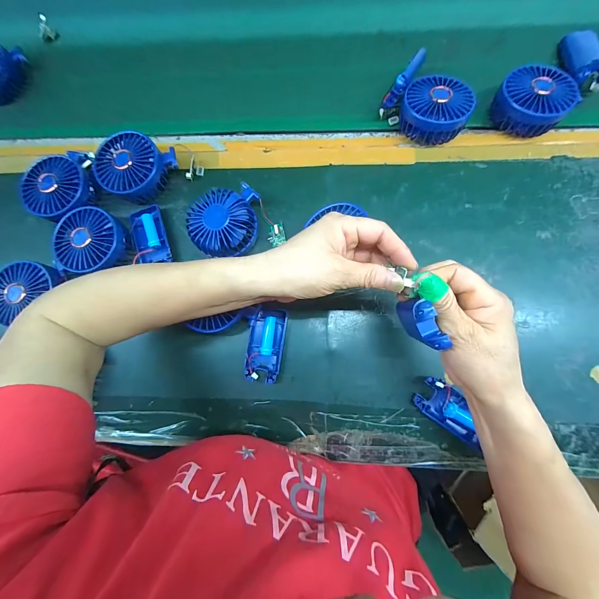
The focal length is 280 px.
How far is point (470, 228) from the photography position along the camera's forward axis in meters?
0.359

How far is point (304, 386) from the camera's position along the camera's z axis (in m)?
0.353

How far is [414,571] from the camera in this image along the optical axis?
0.220 meters

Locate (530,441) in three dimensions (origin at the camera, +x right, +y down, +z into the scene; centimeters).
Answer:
(18.3, 11.3, 22.0)

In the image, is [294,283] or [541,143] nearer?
[294,283]

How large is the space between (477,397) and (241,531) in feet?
0.690

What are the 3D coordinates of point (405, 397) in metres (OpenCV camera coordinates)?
(0.130, 0.120, 0.340)

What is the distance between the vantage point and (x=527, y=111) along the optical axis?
33.8cm

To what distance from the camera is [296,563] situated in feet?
0.642

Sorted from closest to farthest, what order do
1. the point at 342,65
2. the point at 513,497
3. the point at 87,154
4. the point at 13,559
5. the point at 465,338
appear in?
1. the point at 13,559
2. the point at 465,338
3. the point at 513,497
4. the point at 87,154
5. the point at 342,65

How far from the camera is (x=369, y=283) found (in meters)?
0.234

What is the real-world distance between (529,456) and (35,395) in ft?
1.228

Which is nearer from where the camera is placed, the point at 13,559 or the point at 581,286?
the point at 13,559

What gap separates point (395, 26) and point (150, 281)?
490 mm

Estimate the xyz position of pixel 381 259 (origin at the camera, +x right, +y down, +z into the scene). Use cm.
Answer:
(7.9, -3.9, 26.8)

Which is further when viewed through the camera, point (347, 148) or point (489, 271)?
point (347, 148)

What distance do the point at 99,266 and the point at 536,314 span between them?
0.541 m

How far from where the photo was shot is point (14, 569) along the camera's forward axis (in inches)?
5.20

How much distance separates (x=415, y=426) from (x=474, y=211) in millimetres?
284

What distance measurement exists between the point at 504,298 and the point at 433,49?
0.415m

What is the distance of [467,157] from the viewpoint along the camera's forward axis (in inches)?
14.74

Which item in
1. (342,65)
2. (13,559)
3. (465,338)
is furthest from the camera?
(342,65)

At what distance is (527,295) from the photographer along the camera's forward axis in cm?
34.3
